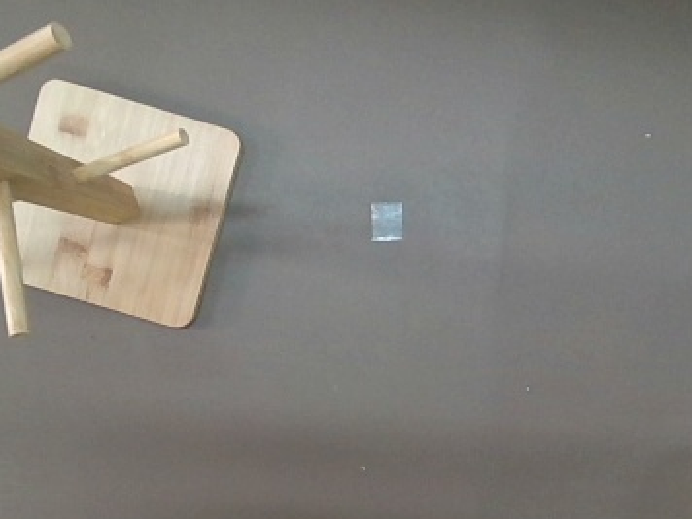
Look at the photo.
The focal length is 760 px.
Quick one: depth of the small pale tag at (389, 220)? 60.1 centimeters
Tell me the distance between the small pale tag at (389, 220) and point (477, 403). 16.1 centimeters
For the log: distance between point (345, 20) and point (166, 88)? 14.9 centimeters
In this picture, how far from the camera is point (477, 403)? 59.3 centimeters
